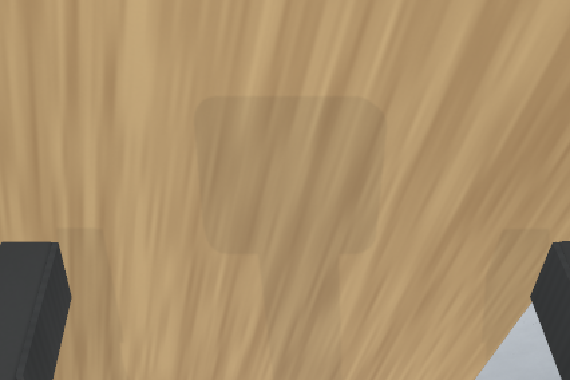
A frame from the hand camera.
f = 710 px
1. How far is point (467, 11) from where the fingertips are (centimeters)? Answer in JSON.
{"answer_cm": 6}
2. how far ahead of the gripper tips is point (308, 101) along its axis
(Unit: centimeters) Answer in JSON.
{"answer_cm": 3}
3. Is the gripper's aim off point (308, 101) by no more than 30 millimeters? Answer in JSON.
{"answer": true}
